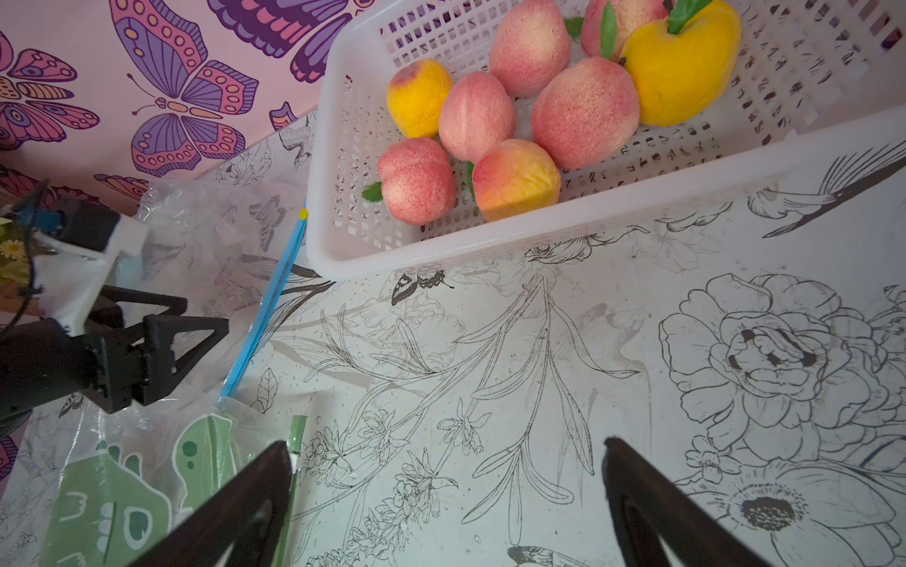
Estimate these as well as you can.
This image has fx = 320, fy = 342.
> Is the peach at (586,107) on the gripper's line, within 5 centimetres? Reply YES or NO.
NO
> Is the gripper more to the left than the white basket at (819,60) is? Reply YES or NO.
YES
> Vertically, in the tool's frame, how far is it from the tool tip's line to the white basket?
11.2 centimetres up
